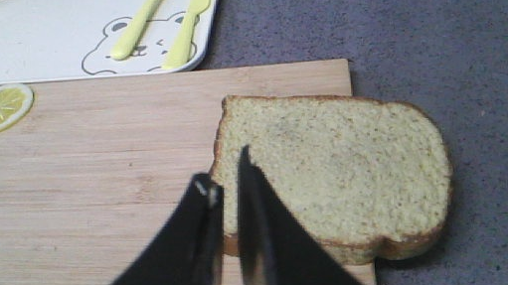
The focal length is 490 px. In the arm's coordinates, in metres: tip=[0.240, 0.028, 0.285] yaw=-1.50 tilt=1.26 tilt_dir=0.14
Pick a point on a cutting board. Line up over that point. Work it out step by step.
Cutting board: pixel (30, 213)
Spot straight below the gripper: below the picture
Offset right in the picture ≈ -0.168 m
Offset up in the picture ≈ 0.130 m
Picture right, in the arm's axes = (cos(yaw), sin(yaw)) = (cos(-1.50), sin(-1.50)) = (0.071, -0.997)
Picture up, in the arm's axes = (-sin(yaw), cos(yaw)) = (0.997, 0.071)
Move = offset right * picture right + offset up * picture up = -0.168 * (0.071, -0.997) + 0.130 * (0.997, 0.071) = (0.118, 0.177) m
New position = tip + move = (0.240, 0.028) + (0.118, 0.177) = (0.358, 0.205) m
Length of the move = sqrt(0.118^2 + 0.177^2) = 0.213 m
Already lined up (within 0.02 m)? 0.213 >= 0.02, so no
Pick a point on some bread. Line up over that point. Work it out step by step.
Bread: pixel (357, 166)
Spot straight below the gripper: below the picture
Offset right in the picture ≈ 0.049 m
Offset up in the picture ≈ 0.122 m
Picture right, in the arm's axes = (cos(yaw), sin(yaw)) = (cos(-1.50), sin(-1.50)) = (0.071, -0.997)
Picture up, in the arm's axes = (-sin(yaw), cos(yaw)) = (0.997, 0.071)
Move = offset right * picture right + offset up * picture up = 0.049 * (0.071, -0.997) + 0.122 * (0.997, 0.071) = (0.125, -0.040) m
New position = tip + move = (0.240, 0.028) + (0.125, -0.040) = (0.365, -0.012) m
Length of the move = sqrt(0.125^2 + (-0.040)^2) = 0.131 m
Already lined up (within 0.02 m)? 0.131 >= 0.02, so no
